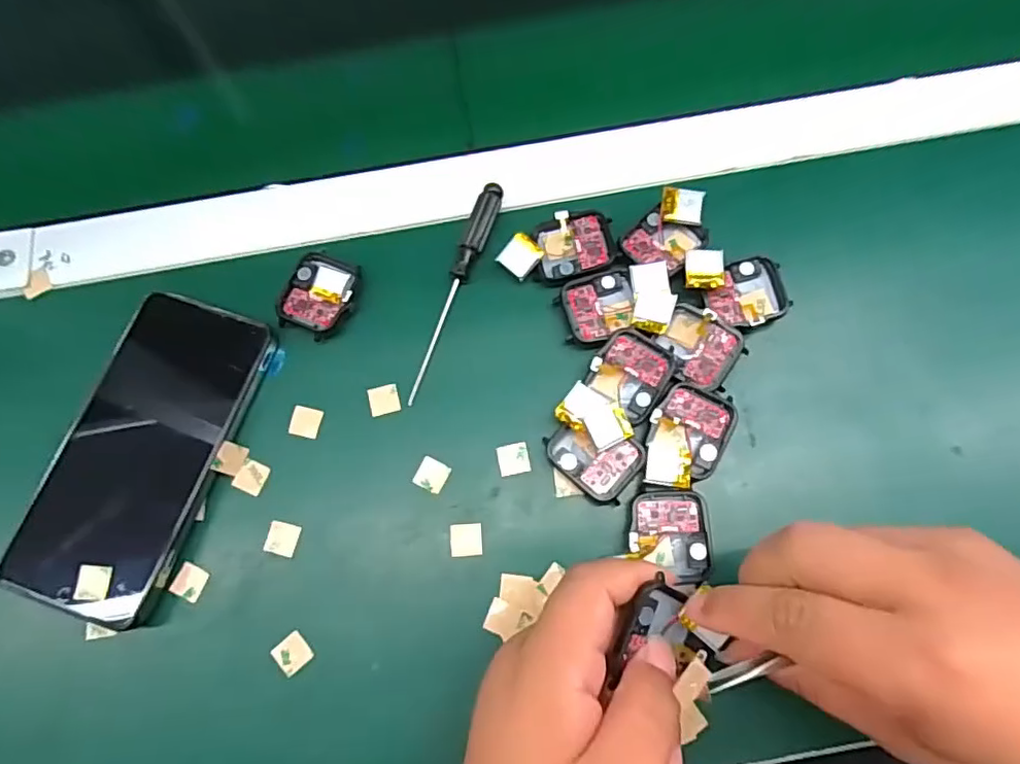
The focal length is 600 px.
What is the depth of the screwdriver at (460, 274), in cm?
32.9
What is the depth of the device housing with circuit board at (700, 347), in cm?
31.1
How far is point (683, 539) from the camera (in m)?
0.28
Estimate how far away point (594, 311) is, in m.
0.32
